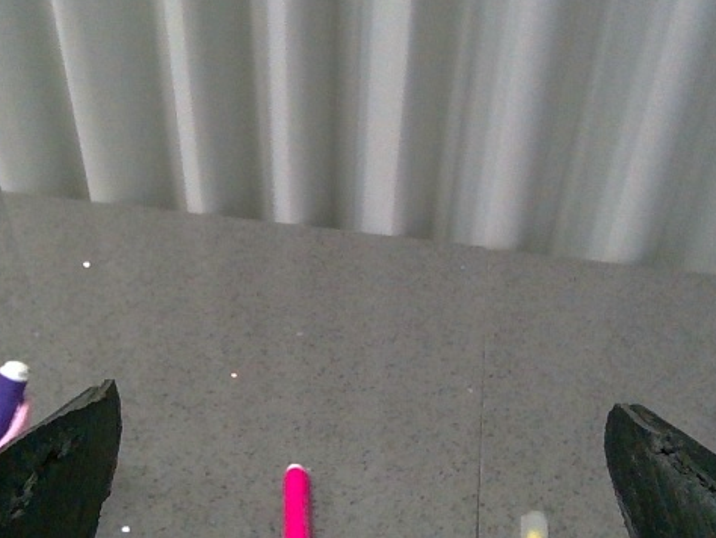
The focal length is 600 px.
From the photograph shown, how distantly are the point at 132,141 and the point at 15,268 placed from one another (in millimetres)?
212

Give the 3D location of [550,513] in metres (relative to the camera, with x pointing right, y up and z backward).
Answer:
(0.119, -0.151, -0.377)

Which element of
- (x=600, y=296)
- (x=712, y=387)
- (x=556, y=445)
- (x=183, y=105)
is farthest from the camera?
(x=183, y=105)

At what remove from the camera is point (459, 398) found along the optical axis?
0.463m

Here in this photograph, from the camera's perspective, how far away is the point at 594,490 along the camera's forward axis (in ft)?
1.295

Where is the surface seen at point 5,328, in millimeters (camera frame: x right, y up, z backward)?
(-314, -53, -512)

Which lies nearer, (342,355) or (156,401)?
(156,401)

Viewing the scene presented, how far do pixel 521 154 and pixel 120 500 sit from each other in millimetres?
495

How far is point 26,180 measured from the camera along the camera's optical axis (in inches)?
29.74

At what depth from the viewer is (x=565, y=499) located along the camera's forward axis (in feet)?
1.271

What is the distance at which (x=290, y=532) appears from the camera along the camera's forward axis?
0.342 metres

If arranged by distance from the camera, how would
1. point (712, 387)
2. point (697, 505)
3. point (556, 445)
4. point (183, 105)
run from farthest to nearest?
point (183, 105) > point (712, 387) > point (556, 445) > point (697, 505)

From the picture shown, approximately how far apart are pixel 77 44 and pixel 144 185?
18.0 centimetres

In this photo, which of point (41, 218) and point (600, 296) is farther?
point (41, 218)

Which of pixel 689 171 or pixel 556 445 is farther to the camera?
pixel 689 171

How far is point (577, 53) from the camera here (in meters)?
0.601

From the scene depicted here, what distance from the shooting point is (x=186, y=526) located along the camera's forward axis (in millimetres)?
352

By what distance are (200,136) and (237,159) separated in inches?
2.18

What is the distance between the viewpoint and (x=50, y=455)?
0.249ft

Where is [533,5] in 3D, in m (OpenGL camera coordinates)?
(0.162, 0.244, -0.570)

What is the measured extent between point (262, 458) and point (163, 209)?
1.531 ft

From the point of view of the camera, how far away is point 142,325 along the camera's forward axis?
0.524 m

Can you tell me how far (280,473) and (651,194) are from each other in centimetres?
47.3
